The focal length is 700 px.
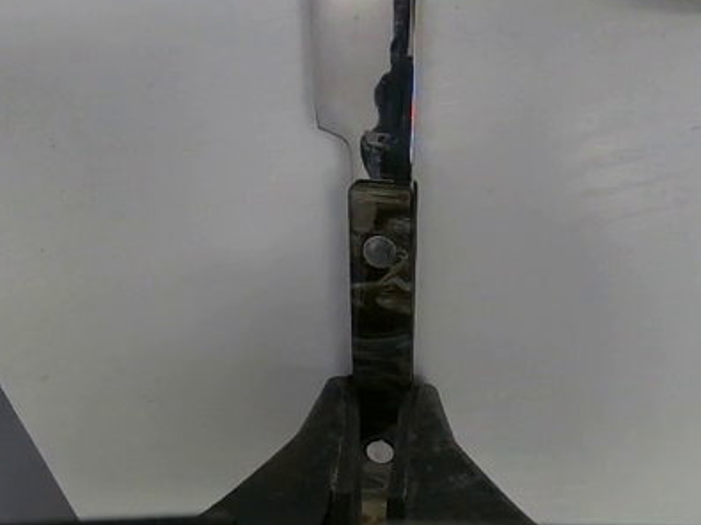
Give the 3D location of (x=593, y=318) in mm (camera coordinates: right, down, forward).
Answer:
(48, 11, 133)

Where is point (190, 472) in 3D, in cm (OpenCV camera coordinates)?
(-3.8, 5.1, 16.7)

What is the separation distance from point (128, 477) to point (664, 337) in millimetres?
129

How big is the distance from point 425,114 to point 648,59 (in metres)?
0.038

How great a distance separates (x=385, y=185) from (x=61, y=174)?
0.064 meters

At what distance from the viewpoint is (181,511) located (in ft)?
0.568

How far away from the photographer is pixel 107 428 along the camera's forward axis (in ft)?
0.544

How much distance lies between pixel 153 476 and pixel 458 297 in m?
0.089

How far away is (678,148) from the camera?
117 mm

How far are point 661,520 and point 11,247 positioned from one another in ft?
0.504

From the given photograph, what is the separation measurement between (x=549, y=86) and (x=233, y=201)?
62mm

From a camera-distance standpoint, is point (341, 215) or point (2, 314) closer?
point (341, 215)

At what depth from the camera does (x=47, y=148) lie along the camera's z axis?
14.0 centimetres

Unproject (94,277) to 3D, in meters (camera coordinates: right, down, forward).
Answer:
(-0.053, 0.003, 0.150)

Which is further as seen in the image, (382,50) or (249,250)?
(249,250)

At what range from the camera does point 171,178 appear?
5.41 inches

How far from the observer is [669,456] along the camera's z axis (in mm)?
142

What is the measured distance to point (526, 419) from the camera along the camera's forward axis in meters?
0.145

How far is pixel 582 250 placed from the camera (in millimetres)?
128

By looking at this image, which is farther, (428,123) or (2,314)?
(2,314)

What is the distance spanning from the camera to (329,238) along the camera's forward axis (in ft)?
0.447
